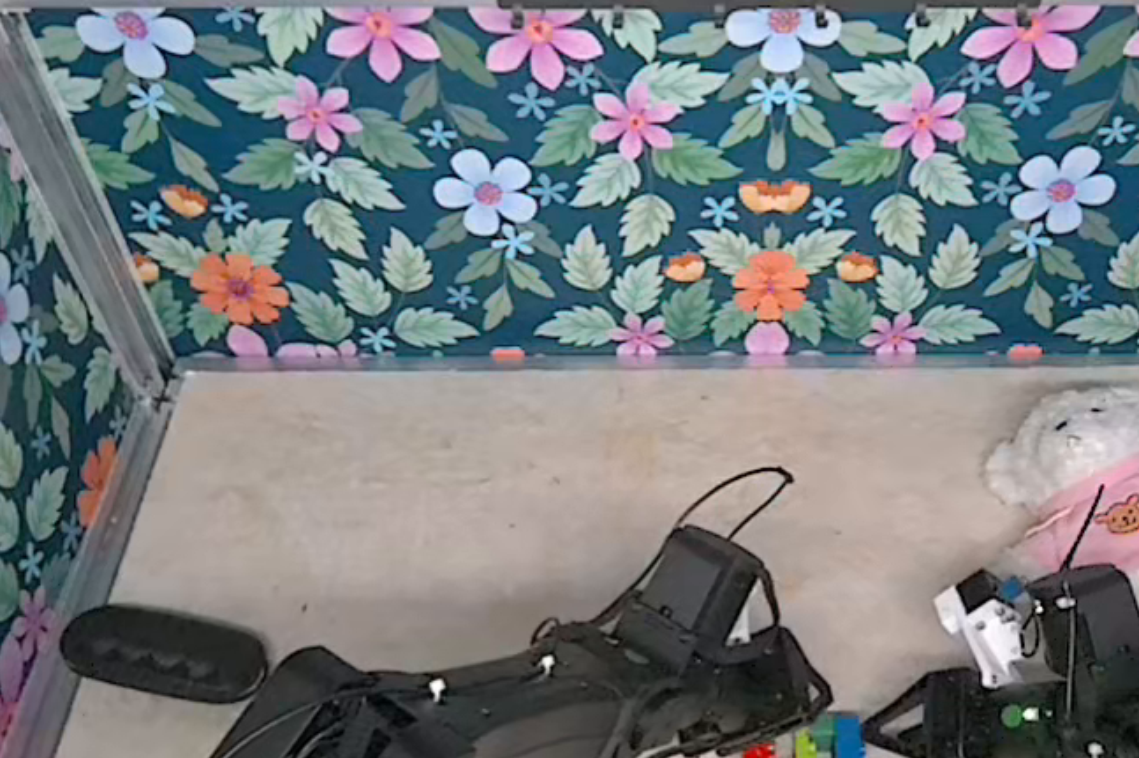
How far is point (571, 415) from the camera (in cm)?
118.7
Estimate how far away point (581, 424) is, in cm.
118.3
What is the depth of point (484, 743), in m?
0.575
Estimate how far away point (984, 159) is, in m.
1.095
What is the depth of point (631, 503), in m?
1.121
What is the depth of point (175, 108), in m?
1.049
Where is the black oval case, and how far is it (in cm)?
(180, 655), 98.5 cm
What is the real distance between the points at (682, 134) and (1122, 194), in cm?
38.5
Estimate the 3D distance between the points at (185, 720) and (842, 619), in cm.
51.9
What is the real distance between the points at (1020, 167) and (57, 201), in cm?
81.5
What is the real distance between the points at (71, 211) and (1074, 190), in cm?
86.0
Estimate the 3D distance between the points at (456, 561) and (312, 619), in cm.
12.5
